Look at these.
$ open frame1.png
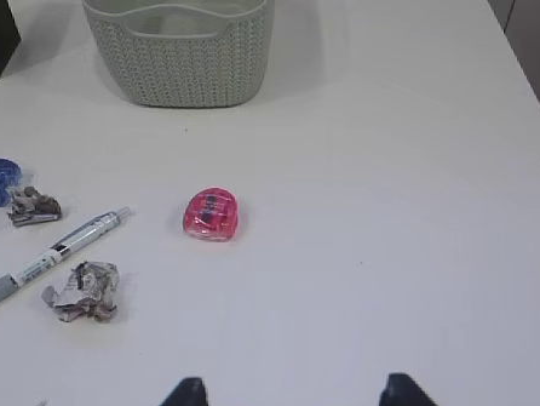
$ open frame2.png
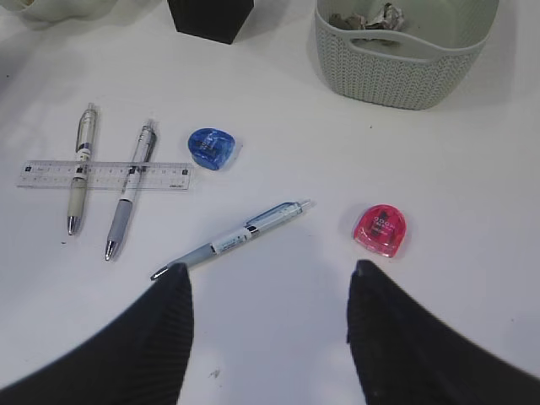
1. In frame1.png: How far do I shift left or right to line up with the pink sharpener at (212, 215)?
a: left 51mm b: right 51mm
a
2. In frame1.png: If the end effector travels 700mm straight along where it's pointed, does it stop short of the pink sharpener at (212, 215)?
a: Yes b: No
b
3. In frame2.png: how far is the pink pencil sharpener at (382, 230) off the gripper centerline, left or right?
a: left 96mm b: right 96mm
b
